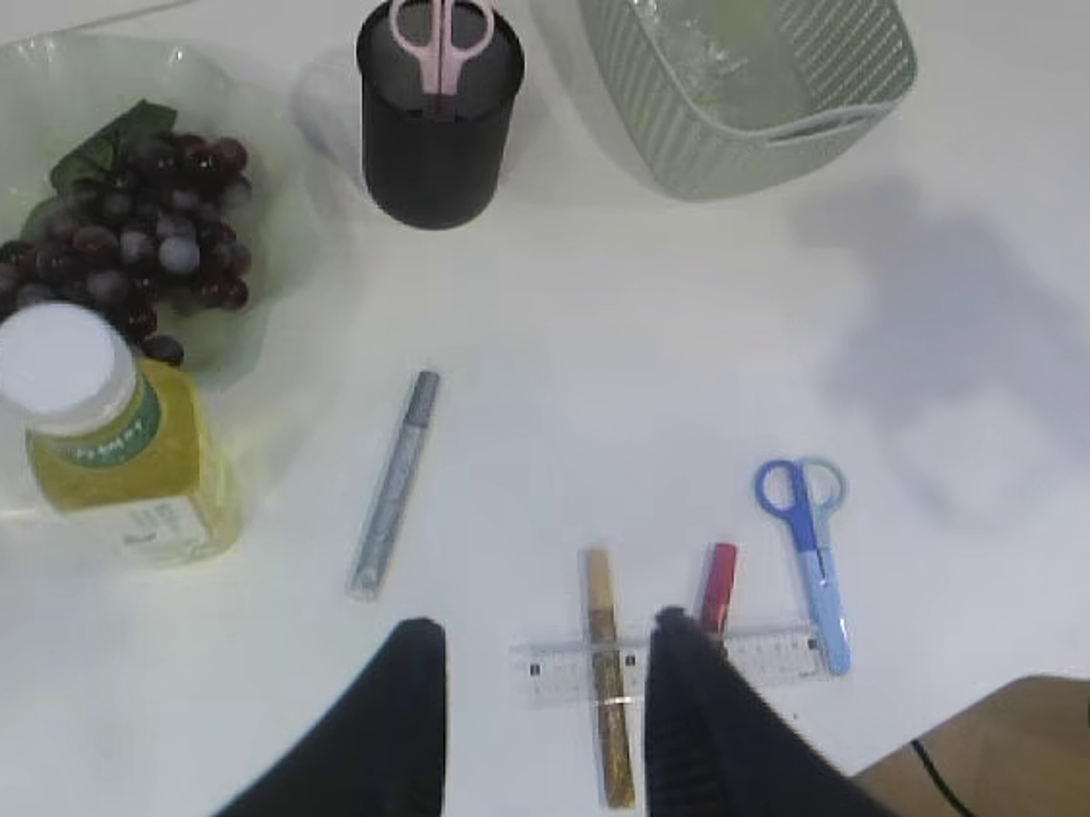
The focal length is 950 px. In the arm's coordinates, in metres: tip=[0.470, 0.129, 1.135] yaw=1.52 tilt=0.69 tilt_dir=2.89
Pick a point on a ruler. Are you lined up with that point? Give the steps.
Ruler: at (570, 670)
Spot straight below the gripper: (413, 724)
Error right in the picture ≈ 0.079 m
Error up in the picture ≈ 0.027 m
Picture right, in the arm's axes = (cos(yaw), sin(yaw)) = (cos(1.52), sin(1.52)) = (0.051, 0.999)
Picture up, in the arm's axes = (-sin(yaw), cos(yaw)) = (-0.999, 0.051)
Move = error right * picture right + error up * picture up = 0.079 * (0.051, 0.999) + 0.027 * (-0.999, 0.051) = (-0.023, 0.080) m
Goal = tip + move = (0.470, 0.129) + (-0.023, 0.080) = (0.447, 0.209) m
Length of the move = sqrt((-0.023)^2 + 0.080^2) = 0.083 m
Lined up (within 0.02 m)? 0.083 >= 0.02, so no
